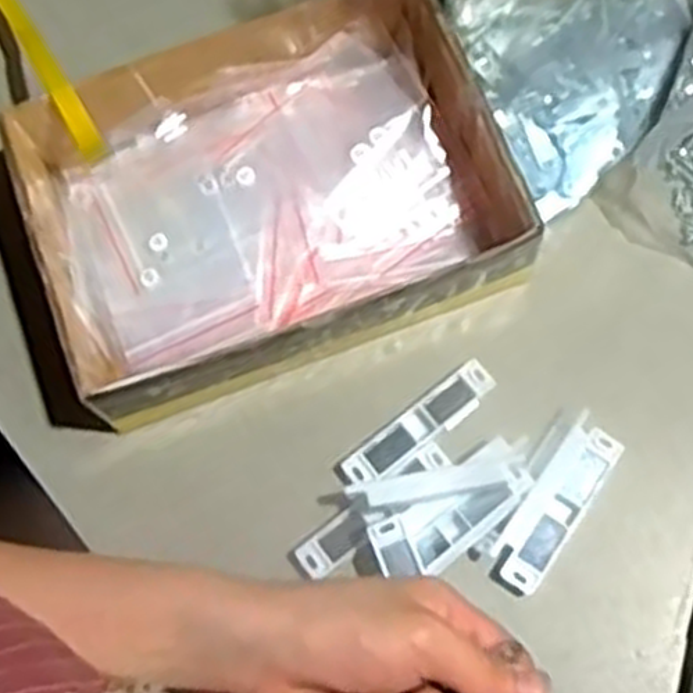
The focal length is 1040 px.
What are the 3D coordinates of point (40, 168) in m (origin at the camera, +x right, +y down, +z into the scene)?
(-0.173, -0.101, 0.596)

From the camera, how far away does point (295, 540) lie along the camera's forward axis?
0.56 m

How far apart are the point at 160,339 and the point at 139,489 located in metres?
0.08

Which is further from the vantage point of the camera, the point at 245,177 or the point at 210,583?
the point at 245,177

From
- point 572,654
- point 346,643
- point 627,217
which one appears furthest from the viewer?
point 627,217

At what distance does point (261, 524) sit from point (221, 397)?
0.07 m

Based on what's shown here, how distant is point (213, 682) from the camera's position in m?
0.43

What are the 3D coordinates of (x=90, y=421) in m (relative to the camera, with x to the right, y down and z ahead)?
(-0.141, 0.041, 0.588)

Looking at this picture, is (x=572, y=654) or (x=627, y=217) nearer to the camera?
(x=572, y=654)

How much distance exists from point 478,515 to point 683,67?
281mm

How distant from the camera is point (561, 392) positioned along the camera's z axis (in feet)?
1.92

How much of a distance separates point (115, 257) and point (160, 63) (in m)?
0.11

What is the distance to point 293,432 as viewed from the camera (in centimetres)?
58.1

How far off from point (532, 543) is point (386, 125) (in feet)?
0.81

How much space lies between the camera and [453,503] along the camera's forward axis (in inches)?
21.64

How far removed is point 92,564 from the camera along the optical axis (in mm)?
449

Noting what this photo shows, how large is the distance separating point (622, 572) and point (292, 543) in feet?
0.58

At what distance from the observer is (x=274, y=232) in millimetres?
581

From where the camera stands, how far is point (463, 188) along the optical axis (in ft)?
1.96

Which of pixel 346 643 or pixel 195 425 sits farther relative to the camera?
pixel 195 425

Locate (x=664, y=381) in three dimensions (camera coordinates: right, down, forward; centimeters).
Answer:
(17.9, 2.0, 58.2)

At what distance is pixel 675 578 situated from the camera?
547mm

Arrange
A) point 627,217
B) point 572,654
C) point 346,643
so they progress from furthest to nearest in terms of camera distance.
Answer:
point 627,217 > point 572,654 > point 346,643
